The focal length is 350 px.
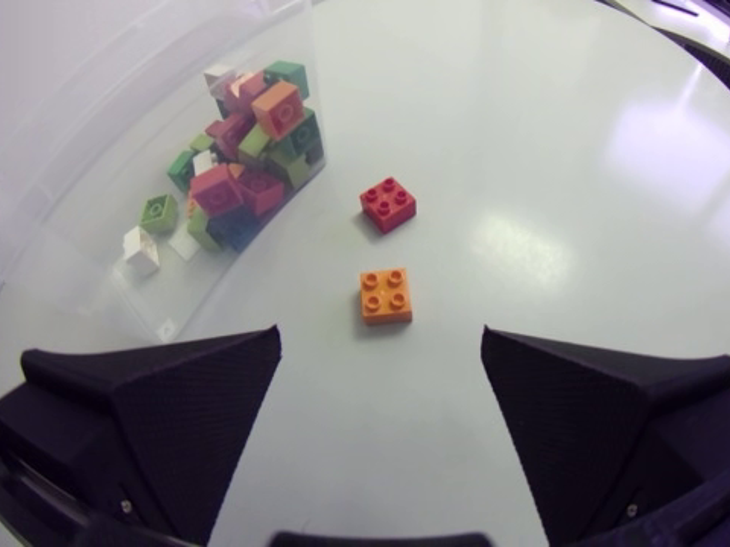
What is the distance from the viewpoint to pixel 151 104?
12.5 cm

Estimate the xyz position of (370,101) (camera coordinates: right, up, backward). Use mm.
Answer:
(5, 189, -346)

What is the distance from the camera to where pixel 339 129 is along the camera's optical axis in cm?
33.0

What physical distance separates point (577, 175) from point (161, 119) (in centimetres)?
32.5

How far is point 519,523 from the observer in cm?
15.7

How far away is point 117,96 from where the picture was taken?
0.361ft

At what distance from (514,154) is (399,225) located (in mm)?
135

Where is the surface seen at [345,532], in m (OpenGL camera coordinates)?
(-0.014, -0.164, -0.172)

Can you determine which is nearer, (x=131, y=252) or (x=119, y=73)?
(x=131, y=252)

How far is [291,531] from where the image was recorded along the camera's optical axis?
17.5 cm

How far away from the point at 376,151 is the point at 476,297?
0.166 meters

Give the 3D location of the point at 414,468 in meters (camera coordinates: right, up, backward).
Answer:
(0.029, -0.121, -0.187)

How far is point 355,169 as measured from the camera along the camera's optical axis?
0.300 metres

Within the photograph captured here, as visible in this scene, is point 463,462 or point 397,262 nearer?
point 463,462

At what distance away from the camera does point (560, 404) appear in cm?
6.1

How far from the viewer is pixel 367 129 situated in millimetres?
323

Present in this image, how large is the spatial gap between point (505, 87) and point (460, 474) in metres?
0.386

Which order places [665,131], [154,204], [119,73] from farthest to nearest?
[665,131], [119,73], [154,204]

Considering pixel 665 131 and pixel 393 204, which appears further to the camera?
pixel 665 131

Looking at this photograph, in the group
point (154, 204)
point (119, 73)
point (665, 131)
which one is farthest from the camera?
point (665, 131)

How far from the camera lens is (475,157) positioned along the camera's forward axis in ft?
0.948

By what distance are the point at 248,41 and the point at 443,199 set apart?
0.190 meters

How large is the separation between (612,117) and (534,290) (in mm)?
262
